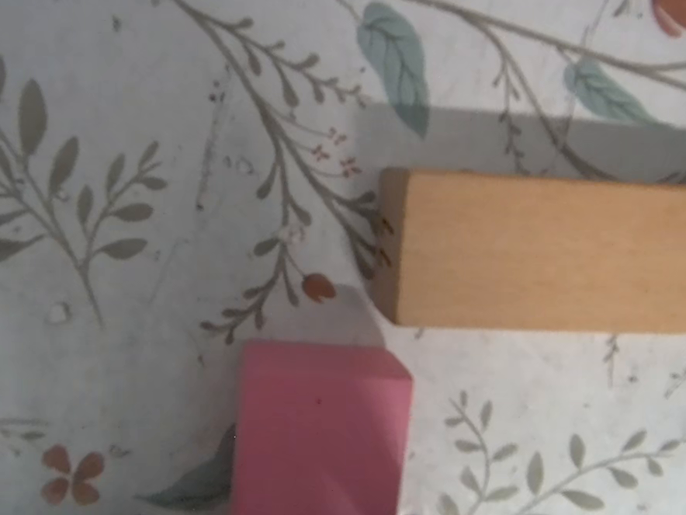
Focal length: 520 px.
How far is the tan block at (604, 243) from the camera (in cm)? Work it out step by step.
True size: about 2.4 cm
Edges: (599, 332), (608, 182)
Size in pixels = sqrt((608 - 599)^2 + (332 - 182)^2) = 150 px
Depth = focal length * true size / size in pixels = 520 * 2.4 / 150 = 8.3 cm
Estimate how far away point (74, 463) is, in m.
0.10
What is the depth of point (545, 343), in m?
0.10
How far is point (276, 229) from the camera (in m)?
0.10
